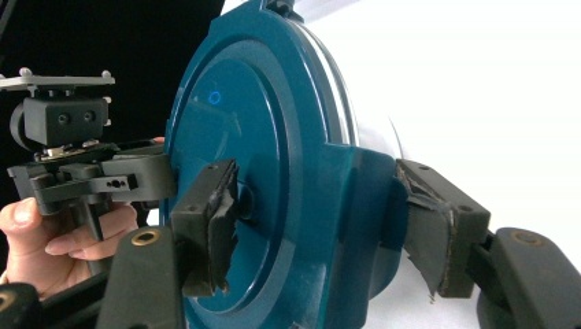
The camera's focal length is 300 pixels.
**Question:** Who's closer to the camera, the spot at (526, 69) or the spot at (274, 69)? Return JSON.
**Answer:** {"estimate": "spot at (274, 69)"}

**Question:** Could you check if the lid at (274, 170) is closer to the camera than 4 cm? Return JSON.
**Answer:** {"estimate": false}

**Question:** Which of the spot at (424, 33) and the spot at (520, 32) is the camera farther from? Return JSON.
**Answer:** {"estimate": "spot at (424, 33)"}

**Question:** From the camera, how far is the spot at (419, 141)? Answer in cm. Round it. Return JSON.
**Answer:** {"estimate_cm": 14}

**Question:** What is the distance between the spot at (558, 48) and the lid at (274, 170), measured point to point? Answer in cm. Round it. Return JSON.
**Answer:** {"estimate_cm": 12}

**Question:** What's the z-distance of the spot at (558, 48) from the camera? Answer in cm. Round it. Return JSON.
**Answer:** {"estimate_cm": 11}

